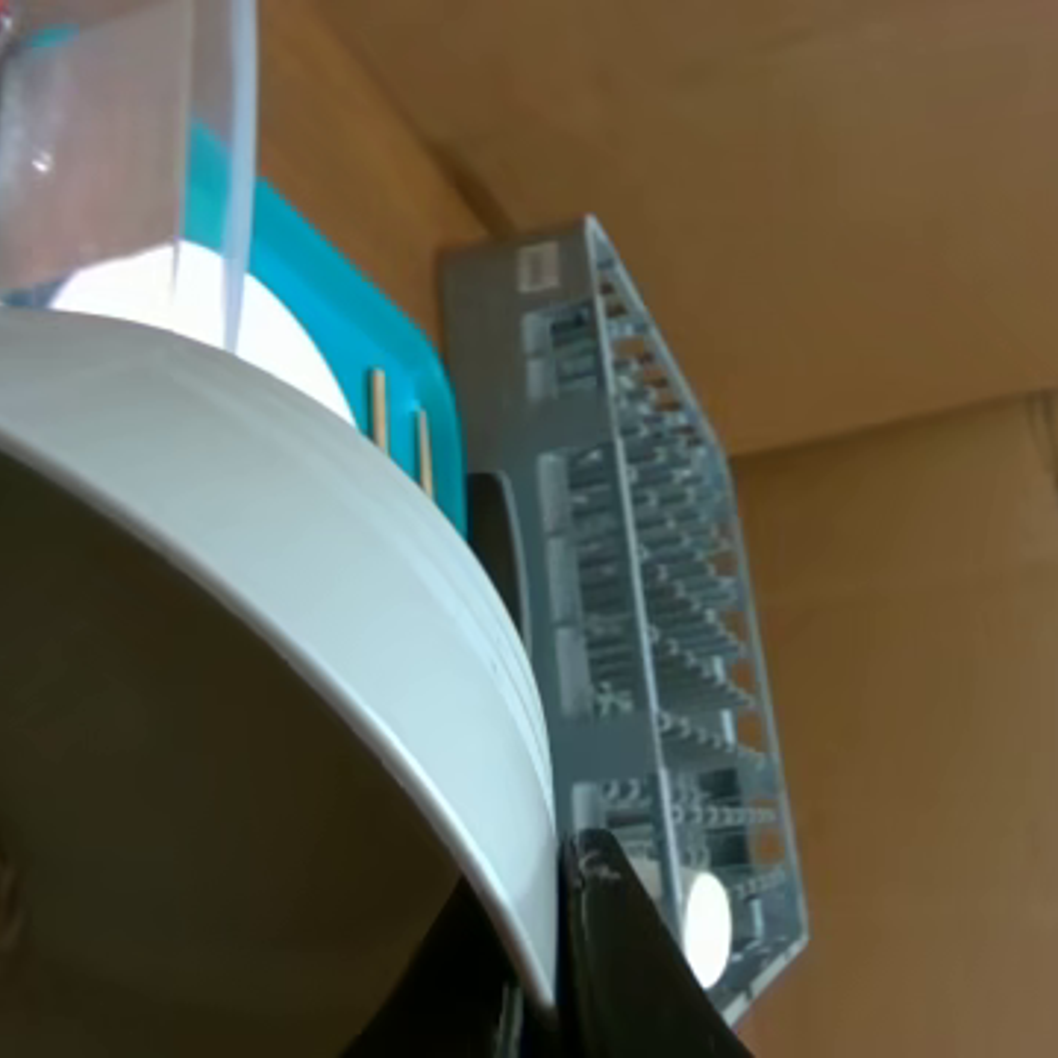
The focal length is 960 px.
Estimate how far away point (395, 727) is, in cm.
6.3
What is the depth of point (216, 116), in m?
0.233
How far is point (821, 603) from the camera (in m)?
1.174
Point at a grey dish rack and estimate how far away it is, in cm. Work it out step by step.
Position in the image: (603, 515)
Edges: (552, 233), (677, 928)
Size in the image = √((677 - 552)² + (928 - 233)²) = 706 px
Actual size ≈ 40.8 cm
Depth = focal length · actual size / size in the image = 960 · 40.8 / 706 = 55.5 cm
